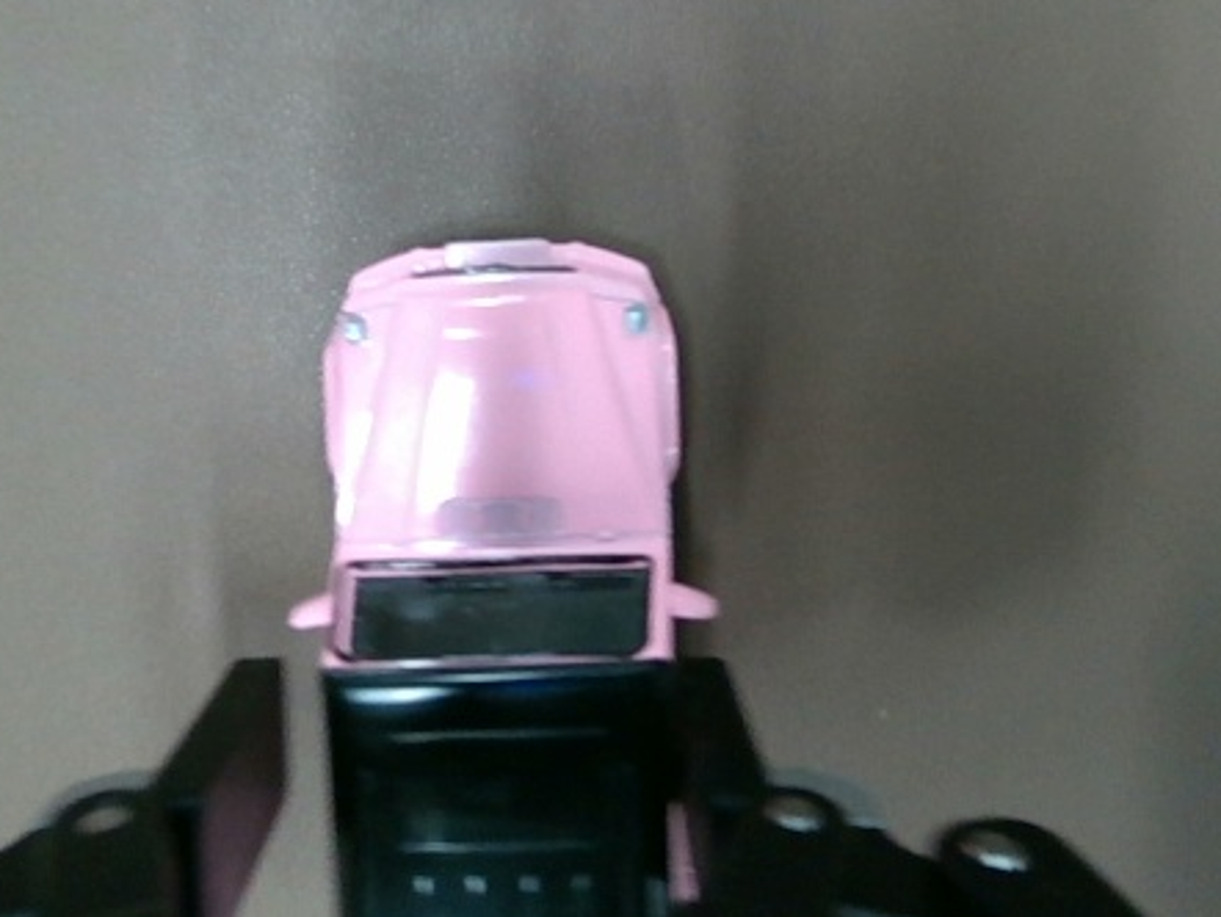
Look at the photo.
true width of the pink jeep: 46 millimeters.
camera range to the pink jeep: 136 millimeters.
